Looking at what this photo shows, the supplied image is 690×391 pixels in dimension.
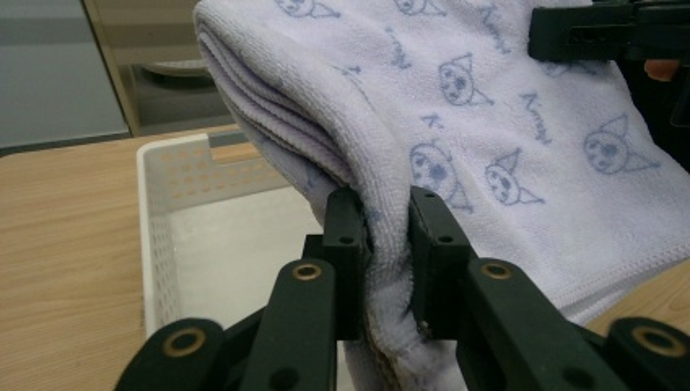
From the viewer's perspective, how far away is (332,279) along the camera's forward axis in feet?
0.22

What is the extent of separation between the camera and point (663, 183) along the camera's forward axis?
0.17 meters

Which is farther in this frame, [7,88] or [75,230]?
[7,88]

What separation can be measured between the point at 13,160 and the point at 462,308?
55.1 cm

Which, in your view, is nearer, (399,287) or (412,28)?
(399,287)

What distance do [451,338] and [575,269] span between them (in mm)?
80

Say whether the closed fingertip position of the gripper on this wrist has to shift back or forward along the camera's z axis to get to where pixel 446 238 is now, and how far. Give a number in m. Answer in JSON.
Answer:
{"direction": "back", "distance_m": 0.034}

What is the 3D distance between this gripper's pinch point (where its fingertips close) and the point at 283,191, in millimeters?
323

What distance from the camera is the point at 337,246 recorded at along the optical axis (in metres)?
0.08

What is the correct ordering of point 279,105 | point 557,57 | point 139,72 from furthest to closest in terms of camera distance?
point 139,72 → point 557,57 → point 279,105

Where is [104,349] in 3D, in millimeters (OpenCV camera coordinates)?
(-188, 120, 273)

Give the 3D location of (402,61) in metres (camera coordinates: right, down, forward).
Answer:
(0.025, -0.059, 0.155)

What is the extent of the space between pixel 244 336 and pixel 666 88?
22.2 centimetres

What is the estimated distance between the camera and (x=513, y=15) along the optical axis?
0.578ft

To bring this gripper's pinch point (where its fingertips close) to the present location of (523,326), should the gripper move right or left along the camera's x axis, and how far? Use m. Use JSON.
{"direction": "right", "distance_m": 0.019}

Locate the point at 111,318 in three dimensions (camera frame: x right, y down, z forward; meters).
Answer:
(-0.196, 0.102, 0.293)

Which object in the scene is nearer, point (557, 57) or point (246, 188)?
point (557, 57)

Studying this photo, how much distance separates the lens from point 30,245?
33.7 cm

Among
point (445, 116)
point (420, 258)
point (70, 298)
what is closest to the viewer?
point (420, 258)

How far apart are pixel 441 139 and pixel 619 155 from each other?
0.318 feet

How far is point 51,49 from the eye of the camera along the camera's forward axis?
1.08 metres

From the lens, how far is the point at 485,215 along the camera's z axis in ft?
0.43

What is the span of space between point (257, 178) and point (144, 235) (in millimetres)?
163

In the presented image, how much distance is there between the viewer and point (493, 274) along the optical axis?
7.2cm

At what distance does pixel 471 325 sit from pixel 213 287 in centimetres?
29.2

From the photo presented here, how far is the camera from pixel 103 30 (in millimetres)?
1140

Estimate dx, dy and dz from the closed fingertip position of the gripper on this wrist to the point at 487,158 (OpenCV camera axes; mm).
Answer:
(50, -23, 34)
